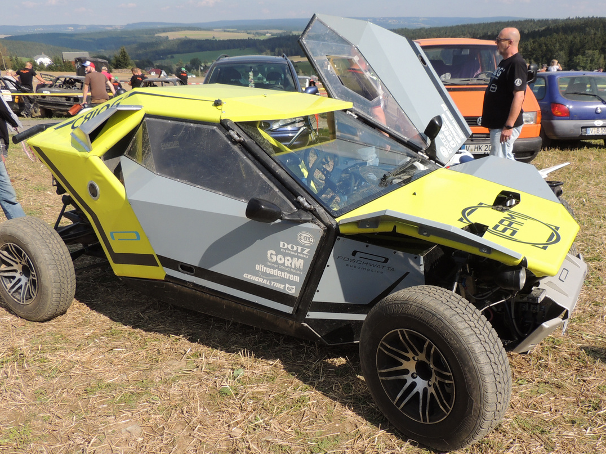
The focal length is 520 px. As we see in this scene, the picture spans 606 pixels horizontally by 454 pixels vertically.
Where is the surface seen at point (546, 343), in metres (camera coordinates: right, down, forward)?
(1.70, 0.81, 3.58)

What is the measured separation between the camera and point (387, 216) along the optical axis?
2618mm

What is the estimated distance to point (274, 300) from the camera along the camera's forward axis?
122 inches

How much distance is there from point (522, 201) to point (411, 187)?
2.22ft

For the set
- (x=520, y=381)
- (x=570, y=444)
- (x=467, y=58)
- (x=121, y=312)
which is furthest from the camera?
(x=467, y=58)

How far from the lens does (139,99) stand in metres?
3.72

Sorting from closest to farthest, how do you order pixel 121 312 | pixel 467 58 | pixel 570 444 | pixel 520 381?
pixel 570 444
pixel 520 381
pixel 121 312
pixel 467 58

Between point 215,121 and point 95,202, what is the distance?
1087mm

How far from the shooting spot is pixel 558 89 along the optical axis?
10005 mm

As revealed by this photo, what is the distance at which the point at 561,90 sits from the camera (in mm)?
10050

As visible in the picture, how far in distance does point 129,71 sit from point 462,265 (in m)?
60.9

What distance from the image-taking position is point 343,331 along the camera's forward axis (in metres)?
3.02

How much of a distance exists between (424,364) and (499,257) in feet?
2.18

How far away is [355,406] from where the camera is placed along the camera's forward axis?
3.01 meters

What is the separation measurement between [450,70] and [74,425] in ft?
25.9

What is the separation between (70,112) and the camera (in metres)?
4.68

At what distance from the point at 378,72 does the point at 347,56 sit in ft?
0.91

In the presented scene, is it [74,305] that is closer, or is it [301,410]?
[301,410]

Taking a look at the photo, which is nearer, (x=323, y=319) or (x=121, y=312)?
(x=323, y=319)

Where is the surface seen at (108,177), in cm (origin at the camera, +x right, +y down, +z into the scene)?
(-128, -33, 350)

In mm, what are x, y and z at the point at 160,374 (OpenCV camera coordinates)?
(-926, 963, 3369)

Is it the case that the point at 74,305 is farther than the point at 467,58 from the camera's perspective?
No

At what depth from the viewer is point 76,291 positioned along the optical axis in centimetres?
474
